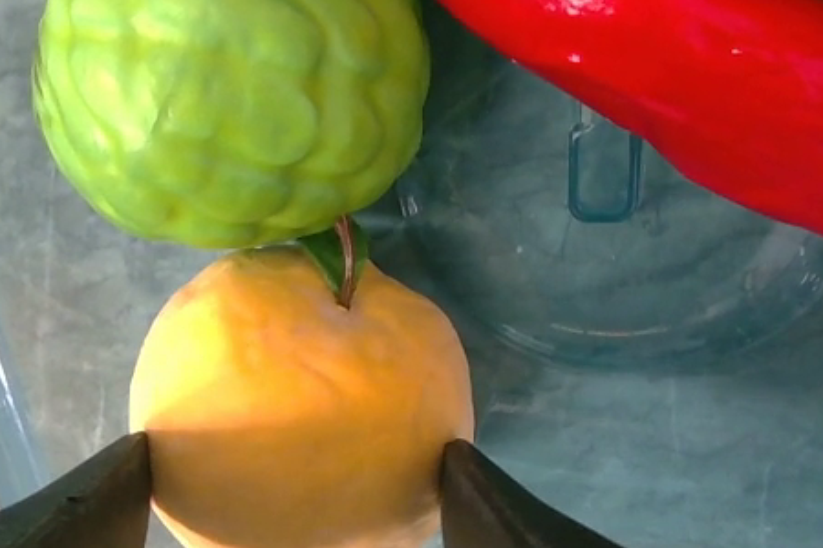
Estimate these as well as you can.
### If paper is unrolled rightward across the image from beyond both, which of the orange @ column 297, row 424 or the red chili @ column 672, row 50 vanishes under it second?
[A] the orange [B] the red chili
B

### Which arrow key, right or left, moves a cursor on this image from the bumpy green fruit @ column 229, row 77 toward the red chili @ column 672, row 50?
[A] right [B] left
A

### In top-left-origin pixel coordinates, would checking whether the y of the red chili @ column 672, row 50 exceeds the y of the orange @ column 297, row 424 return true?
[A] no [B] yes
A

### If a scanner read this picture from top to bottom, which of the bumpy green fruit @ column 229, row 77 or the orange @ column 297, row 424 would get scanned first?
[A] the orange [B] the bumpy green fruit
B

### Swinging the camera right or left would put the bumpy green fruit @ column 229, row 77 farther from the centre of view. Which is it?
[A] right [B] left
A

